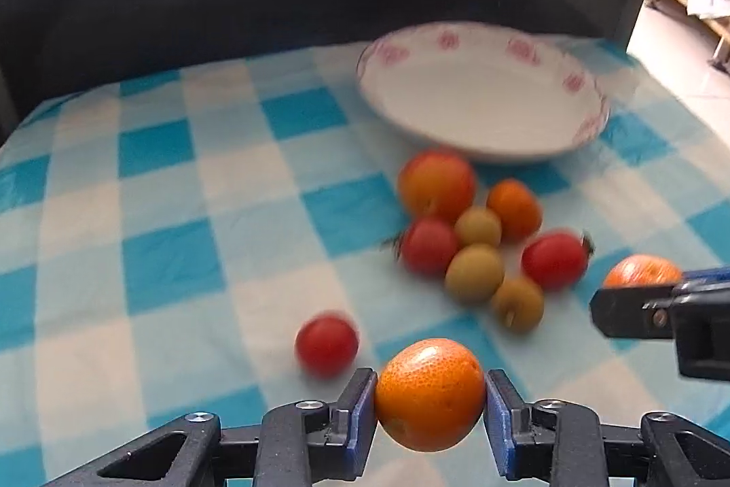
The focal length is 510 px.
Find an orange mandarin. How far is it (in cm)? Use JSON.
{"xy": [429, 394], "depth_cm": 13.0}
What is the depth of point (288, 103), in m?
0.353
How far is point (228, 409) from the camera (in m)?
0.201
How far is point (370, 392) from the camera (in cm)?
13.1
